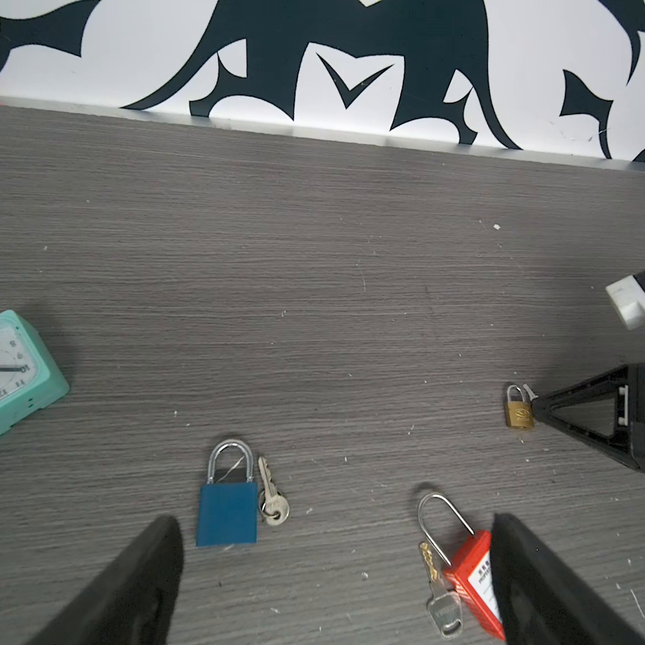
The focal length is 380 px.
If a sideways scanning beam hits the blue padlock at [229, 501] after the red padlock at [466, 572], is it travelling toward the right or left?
left
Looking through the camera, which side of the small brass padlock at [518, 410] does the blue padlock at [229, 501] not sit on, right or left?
right
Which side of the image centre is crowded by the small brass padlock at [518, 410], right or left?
right
